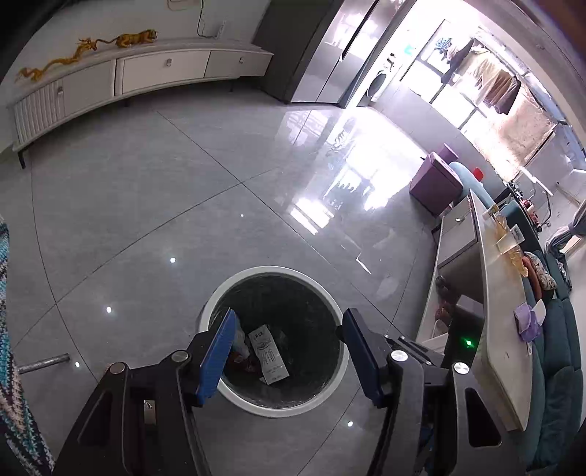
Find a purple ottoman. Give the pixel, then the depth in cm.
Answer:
(435,182), 128.3 cm

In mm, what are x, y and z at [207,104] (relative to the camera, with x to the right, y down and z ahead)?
(-509, -930, 1103)

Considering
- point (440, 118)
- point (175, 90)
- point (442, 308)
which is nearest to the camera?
point (442, 308)

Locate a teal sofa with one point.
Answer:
(560, 366)

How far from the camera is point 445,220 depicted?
1090 mm

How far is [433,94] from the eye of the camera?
2227 millimetres

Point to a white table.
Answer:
(494,300)

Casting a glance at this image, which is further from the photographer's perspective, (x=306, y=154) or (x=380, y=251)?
(x=306, y=154)

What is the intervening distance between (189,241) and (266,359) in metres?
0.409

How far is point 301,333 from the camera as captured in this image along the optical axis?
0.455 meters

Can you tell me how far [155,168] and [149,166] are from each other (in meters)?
0.030

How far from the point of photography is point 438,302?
0.698 metres

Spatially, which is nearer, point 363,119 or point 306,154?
point 306,154

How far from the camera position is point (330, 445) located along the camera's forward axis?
455 millimetres

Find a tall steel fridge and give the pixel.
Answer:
(329, 51)

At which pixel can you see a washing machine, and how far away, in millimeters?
(381, 82), 2250 millimeters

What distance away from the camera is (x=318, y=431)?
471mm

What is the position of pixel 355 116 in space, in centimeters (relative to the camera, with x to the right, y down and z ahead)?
(72.7, -152.4, 206.9)

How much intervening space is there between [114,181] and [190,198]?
0.328 metres

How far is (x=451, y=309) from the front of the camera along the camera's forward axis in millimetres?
671

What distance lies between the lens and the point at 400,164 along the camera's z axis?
1739 millimetres

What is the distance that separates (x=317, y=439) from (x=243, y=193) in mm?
850
